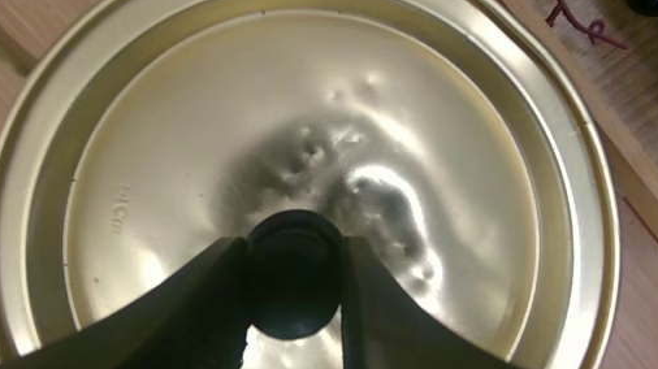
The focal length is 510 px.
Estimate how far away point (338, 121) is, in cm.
14.0
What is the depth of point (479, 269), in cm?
14.1
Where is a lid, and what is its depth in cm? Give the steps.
Pixel: (330, 76)
Edge pixels: (4, 135), (610, 184)
Span in the image = √((610 - 4)² + (184 - 135)²) = 608 px
Real span ≈ 16.1 cm
Depth = focal length · real span / span in the image = 510 · 16.1 / 608 = 13.5 cm
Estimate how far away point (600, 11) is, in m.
0.203
